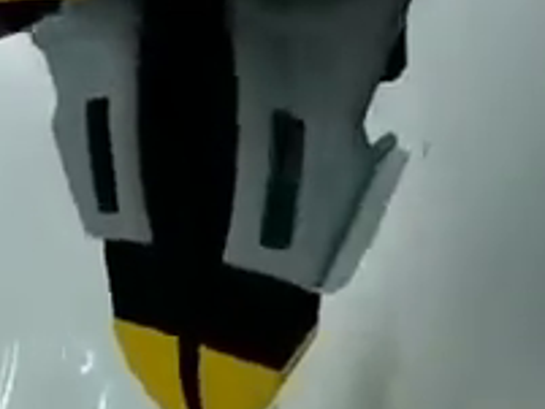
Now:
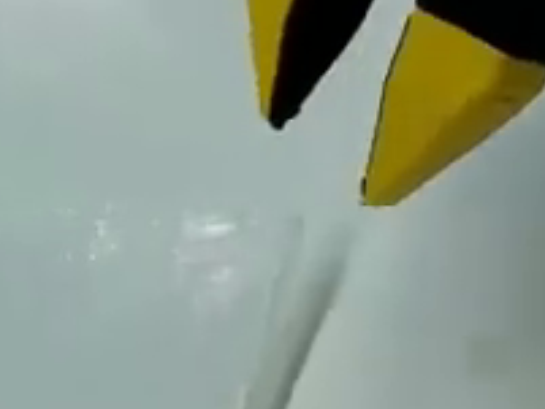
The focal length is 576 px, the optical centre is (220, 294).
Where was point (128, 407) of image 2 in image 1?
out of view
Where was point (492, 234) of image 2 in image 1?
[403, 249]
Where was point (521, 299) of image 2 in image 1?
[433, 292]
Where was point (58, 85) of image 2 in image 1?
[41, 201]
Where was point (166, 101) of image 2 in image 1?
hidden
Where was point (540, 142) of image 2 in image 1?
[431, 167]
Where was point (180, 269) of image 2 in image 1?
hidden
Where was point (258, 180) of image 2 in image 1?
hidden
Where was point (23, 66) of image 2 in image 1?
[5, 189]
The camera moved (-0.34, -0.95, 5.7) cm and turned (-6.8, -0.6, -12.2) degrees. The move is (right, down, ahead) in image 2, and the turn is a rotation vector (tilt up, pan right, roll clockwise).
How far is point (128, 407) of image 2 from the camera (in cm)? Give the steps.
In image 1: out of view, so can't triangulate
Estimated depth: about 18.9 cm
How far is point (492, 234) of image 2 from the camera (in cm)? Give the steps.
In image 1: (403, 249)
Lens distortion: too large to triangulate
Estimated depth: about 16.6 cm
